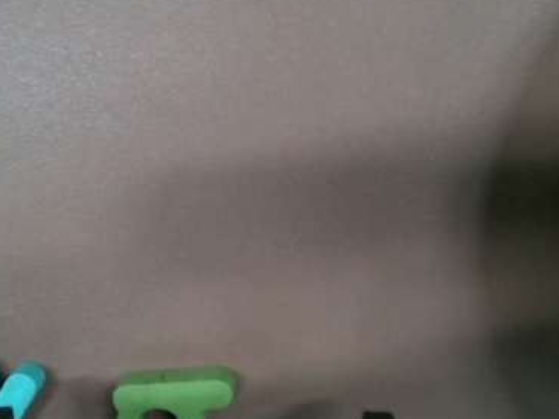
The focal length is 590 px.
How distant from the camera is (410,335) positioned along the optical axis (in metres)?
0.161

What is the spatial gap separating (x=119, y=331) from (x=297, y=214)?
59mm

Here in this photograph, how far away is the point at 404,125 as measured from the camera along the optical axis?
153 millimetres

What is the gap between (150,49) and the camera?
149 millimetres

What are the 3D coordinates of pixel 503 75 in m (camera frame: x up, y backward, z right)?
(0.033, -0.151, 0.056)

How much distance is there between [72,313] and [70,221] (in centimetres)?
2.6

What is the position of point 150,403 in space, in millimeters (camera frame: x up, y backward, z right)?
(-52, -157, -35)

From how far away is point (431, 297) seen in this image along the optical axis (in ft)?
0.524

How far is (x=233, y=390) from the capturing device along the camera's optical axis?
0.516 ft

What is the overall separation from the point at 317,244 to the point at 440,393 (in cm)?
5.3

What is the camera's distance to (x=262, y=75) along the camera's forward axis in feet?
0.495

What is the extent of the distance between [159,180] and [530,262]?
9.9 centimetres

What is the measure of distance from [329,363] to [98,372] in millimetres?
64

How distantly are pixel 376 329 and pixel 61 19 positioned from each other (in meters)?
0.116

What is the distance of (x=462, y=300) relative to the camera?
0.160 metres

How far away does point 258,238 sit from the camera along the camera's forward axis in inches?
6.17

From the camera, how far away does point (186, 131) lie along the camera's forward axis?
0.152 metres

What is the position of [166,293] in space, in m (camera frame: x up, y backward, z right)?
(-0.023, -0.158, -0.031)
